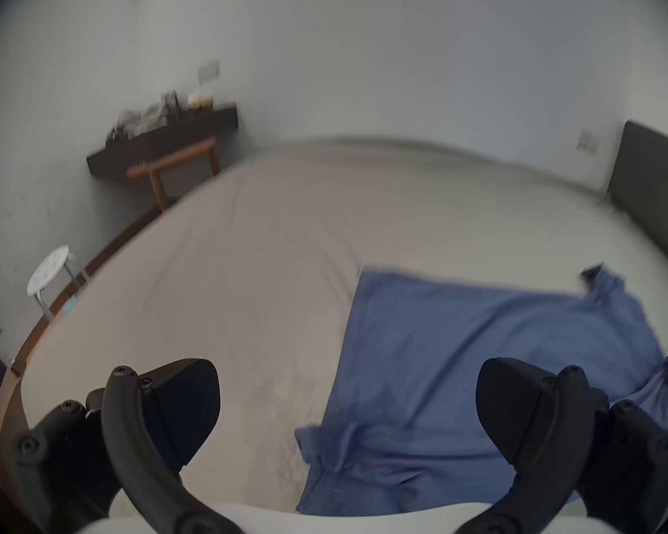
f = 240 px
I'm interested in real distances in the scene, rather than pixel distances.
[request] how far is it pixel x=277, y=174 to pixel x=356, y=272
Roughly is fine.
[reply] 56 centimeters
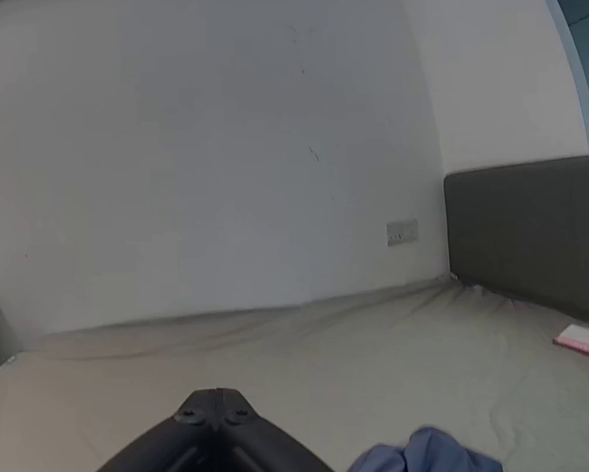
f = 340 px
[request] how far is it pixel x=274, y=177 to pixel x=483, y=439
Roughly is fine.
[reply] 120 centimeters
